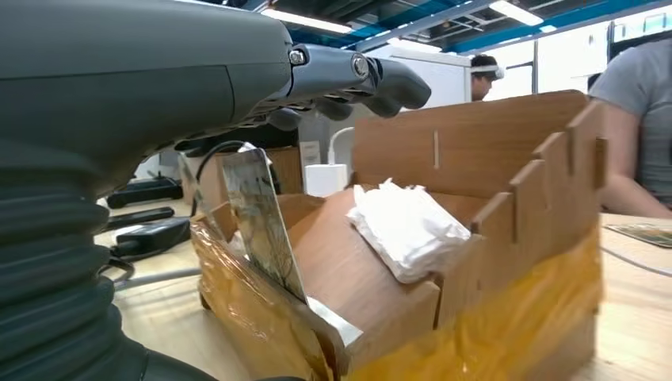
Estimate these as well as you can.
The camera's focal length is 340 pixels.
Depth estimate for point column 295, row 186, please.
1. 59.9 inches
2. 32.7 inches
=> 2
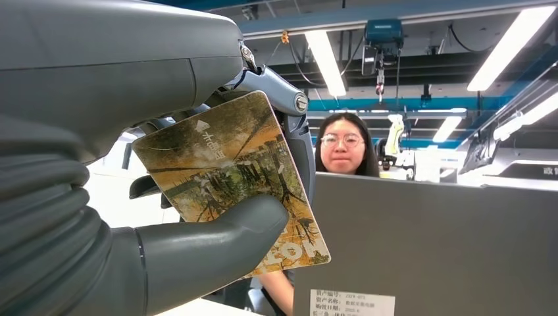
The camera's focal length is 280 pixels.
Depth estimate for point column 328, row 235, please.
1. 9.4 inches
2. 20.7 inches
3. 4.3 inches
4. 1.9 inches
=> 1
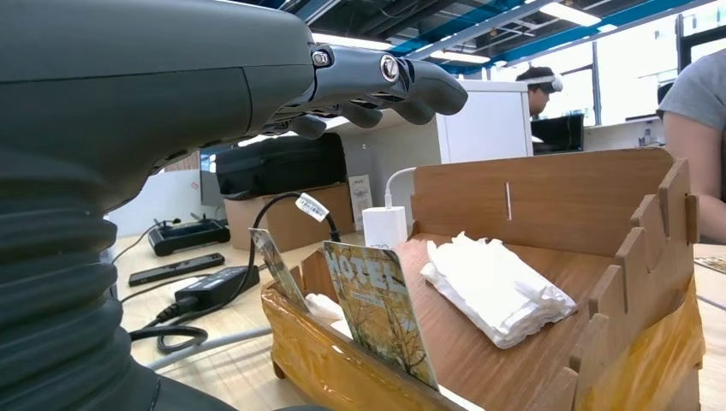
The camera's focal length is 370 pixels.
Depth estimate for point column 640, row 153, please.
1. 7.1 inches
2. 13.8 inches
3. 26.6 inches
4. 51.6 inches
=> 1
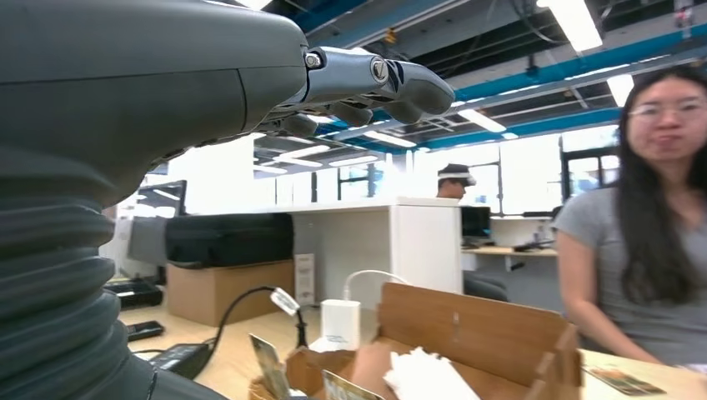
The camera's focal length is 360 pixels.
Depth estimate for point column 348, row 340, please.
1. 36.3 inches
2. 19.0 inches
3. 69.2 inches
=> 2
